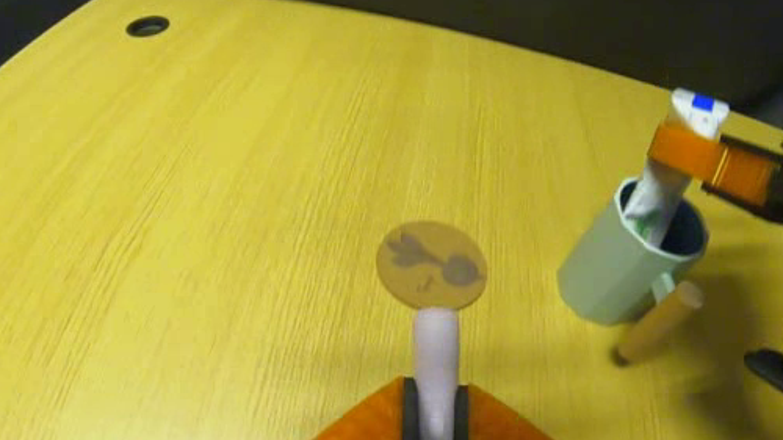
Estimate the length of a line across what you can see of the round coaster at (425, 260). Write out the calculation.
Real size ≈ 8.5 cm
Edge pixels: (376, 262), (485, 267)
Size in the image = √((485 - 376)² + (267 - 262)²) = 109 px
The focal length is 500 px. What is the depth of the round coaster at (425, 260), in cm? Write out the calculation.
Depth = focal length · real size / size in the image = 500 · 8.5 / 109 = 39.0 cm
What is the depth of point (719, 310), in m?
0.412
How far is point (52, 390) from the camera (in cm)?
21.8
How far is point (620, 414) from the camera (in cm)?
31.6
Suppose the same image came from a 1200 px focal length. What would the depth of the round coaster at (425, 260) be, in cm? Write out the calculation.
Depth = focal length · real size / size in the image = 1200 · 8.5 / 109 = 93.6 cm
